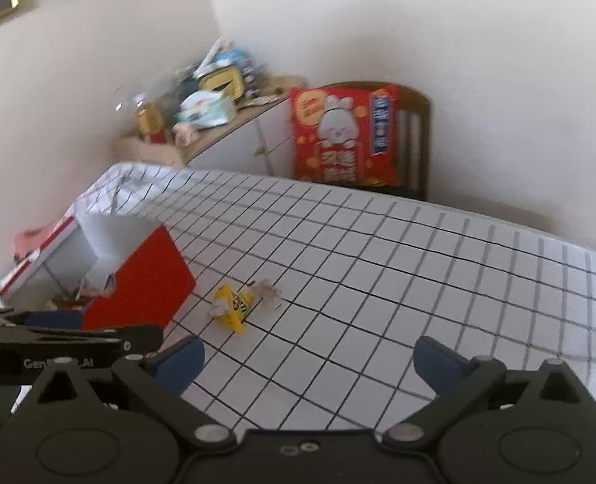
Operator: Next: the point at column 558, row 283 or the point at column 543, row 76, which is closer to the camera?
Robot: The point at column 558, row 283.
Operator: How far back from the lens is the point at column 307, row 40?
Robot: Approximately 98.1 centimeters.
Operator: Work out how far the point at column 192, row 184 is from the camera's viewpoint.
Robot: Approximately 68.3 centimeters.
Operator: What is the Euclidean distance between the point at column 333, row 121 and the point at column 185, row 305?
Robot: Approximately 76.6 centimeters.
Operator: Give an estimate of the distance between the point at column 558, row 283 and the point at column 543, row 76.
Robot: Approximately 72.7 centimeters.
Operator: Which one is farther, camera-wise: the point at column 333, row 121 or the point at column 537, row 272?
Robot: The point at column 333, row 121.
